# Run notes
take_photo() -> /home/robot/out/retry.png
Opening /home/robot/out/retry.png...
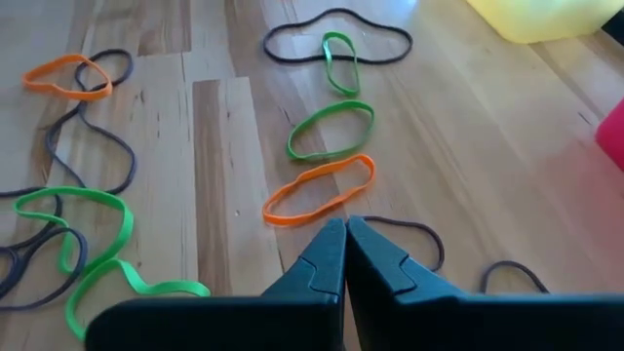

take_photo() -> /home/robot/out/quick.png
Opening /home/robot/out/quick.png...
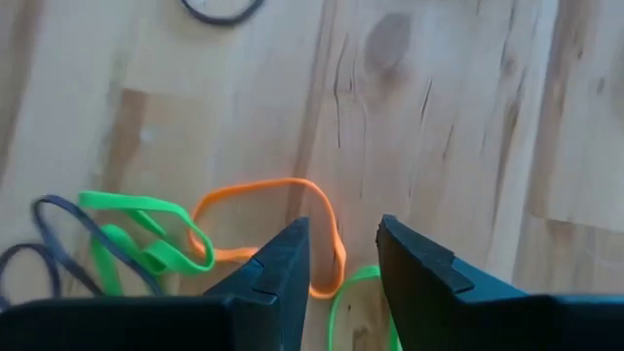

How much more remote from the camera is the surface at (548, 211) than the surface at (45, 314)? It's 9.1 cm farther away.
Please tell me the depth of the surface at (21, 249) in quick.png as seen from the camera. 13.5 cm, roughly.
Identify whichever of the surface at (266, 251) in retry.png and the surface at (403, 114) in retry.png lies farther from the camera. I'd go with the surface at (403, 114) in retry.png.
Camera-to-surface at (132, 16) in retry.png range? I'd estimate 29.0 cm.
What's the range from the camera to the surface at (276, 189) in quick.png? About 13.0 cm from the camera.
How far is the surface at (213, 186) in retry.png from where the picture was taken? I'd estimate 19.7 cm.
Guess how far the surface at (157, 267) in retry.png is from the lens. Roughly 16.8 cm.
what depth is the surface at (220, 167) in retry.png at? Around 20.4 cm.
